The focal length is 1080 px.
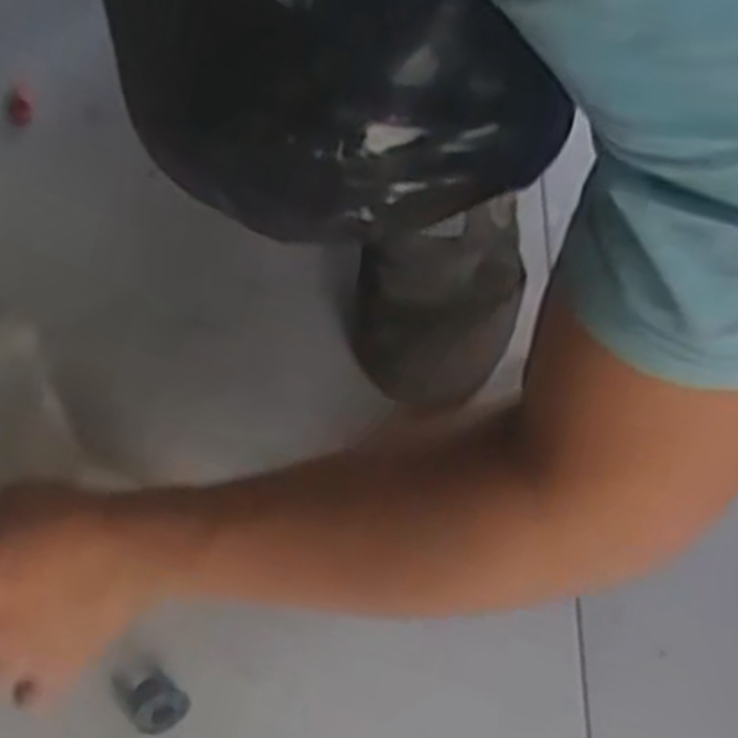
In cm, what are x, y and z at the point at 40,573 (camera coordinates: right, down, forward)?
(-15.2, 9.4, 49.0)

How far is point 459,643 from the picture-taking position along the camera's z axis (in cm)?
61.5

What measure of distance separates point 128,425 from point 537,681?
0.301 m

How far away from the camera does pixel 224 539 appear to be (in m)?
0.464

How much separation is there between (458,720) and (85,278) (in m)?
0.372

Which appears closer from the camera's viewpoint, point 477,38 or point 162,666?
point 477,38

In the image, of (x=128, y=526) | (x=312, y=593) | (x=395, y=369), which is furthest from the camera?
(x=395, y=369)

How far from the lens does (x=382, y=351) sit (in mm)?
678

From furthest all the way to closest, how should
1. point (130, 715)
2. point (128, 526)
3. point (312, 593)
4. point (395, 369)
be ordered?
point (395, 369), point (130, 715), point (128, 526), point (312, 593)

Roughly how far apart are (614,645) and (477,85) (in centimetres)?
41.2

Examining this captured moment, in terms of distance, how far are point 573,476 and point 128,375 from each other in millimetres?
396

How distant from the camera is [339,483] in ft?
1.463

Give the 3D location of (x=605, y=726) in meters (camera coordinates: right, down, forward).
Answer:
(0.132, 0.200, 0.602)

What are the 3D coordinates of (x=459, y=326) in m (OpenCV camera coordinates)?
(0.056, -0.026, 0.678)

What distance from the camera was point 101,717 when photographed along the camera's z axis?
1.905 ft

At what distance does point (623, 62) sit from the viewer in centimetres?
24.7

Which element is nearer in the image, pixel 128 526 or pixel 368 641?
pixel 128 526

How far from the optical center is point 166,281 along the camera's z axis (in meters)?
0.729

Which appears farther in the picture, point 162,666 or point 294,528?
point 162,666

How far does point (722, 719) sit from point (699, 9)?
48.6 centimetres

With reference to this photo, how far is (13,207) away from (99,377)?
0.134 metres

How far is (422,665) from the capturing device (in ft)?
2.001

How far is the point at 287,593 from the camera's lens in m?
0.451
